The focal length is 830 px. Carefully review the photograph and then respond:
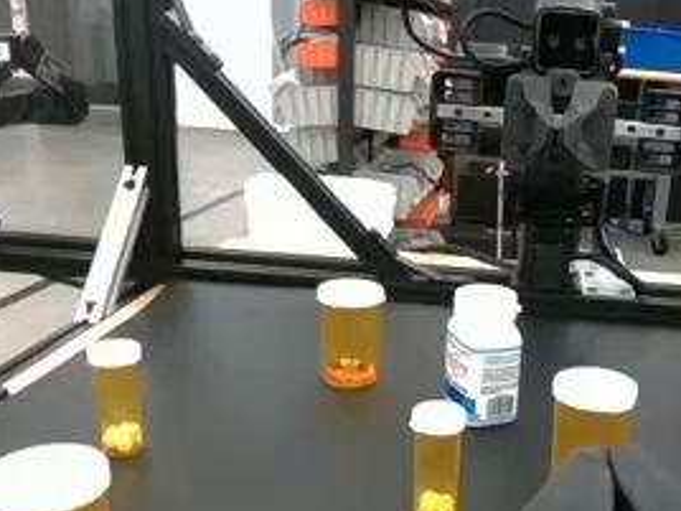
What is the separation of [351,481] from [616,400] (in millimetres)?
155

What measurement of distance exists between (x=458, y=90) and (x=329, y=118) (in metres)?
2.293

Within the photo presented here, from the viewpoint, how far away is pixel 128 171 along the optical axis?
787 millimetres

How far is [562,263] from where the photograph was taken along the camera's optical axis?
0.728 metres

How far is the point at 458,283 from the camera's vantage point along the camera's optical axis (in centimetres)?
74.9

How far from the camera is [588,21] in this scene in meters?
0.562

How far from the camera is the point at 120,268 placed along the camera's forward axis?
75.0cm

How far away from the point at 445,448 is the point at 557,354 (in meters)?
0.272

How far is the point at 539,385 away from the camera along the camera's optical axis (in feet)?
1.908

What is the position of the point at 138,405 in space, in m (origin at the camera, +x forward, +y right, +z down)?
(0.495, -0.111, 0.086)

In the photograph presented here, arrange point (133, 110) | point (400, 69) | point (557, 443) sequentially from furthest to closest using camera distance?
1. point (400, 69)
2. point (133, 110)
3. point (557, 443)

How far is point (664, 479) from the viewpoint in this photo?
0.277 feet

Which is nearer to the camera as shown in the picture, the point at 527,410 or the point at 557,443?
the point at 557,443

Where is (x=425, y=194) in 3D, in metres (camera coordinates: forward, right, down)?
(3.134, 0.329, -0.228)

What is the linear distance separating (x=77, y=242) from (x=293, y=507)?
1.655 ft

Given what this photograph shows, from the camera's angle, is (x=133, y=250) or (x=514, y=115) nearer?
(x=514, y=115)

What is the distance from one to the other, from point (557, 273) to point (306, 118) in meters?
2.222

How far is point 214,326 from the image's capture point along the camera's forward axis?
2.292 feet

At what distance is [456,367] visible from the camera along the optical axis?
51.4cm

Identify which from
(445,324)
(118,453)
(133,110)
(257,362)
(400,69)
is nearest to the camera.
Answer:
(118,453)

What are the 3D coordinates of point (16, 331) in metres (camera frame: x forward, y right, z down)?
(3.072, -1.072, 0.272)

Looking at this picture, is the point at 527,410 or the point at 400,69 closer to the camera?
the point at 527,410

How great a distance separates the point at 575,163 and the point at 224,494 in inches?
11.97
